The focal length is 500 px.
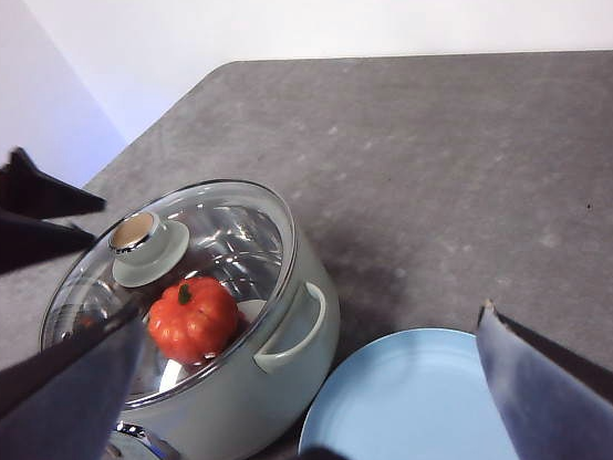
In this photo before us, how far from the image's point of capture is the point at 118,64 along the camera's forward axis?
4.098 ft

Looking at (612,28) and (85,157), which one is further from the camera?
(85,157)

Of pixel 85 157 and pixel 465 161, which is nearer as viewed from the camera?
pixel 465 161

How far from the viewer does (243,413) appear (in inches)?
3.12

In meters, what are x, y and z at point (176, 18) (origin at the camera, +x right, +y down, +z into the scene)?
(-0.271, -0.443, 1.043)

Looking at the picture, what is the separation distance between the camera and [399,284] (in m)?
0.50

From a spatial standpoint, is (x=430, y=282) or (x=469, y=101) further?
(x=469, y=101)

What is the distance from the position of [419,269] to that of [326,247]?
0.12 m

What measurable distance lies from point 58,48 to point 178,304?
118.6cm

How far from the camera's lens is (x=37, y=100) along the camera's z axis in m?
1.33

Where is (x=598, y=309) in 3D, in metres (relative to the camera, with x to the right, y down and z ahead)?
(0.243, 0.066, 0.416)

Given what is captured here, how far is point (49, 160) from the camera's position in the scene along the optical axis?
1.39m

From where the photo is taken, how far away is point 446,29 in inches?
29.37

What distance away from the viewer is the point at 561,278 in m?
0.45

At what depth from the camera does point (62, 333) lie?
0.44m

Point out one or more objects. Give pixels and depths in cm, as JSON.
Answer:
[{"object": "pumpkin", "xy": [193, 317], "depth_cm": 43.2}]

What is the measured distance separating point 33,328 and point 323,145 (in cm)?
46.3

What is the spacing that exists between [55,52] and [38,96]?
0.414ft
